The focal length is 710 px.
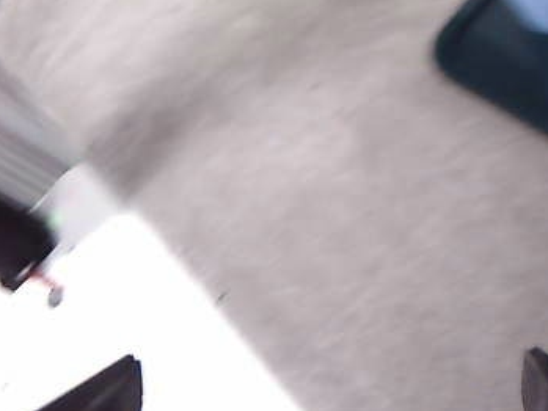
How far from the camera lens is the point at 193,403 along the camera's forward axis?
16.05 inches

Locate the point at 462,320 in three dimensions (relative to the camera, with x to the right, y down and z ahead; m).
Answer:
(0.091, 0.056, 0.338)

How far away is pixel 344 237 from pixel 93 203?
23.0cm

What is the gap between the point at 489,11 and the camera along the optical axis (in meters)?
0.41

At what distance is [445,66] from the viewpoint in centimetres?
40.9

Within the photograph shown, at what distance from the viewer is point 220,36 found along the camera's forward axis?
555 millimetres

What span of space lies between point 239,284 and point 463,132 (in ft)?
0.53

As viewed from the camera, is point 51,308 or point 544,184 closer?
point 544,184

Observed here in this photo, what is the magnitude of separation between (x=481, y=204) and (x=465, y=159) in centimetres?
3.1

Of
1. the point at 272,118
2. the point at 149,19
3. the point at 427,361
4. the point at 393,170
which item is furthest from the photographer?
the point at 149,19

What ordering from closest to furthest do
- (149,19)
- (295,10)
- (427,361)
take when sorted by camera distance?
(427,361) < (295,10) < (149,19)

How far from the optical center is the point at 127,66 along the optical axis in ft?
1.99

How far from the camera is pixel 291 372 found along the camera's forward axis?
380 mm

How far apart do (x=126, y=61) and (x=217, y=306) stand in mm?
273

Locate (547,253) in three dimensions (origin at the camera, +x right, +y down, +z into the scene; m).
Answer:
(0.130, 0.023, 0.329)

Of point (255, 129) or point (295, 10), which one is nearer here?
point (255, 129)

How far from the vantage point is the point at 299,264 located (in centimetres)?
41.0

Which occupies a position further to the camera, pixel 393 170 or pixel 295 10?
pixel 295 10

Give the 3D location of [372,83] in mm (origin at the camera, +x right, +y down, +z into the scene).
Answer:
(62, -77, 442)

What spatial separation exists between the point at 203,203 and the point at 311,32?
142mm

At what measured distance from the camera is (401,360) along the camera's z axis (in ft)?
1.14

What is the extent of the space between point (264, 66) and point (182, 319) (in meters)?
0.19

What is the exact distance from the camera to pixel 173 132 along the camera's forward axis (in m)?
0.53
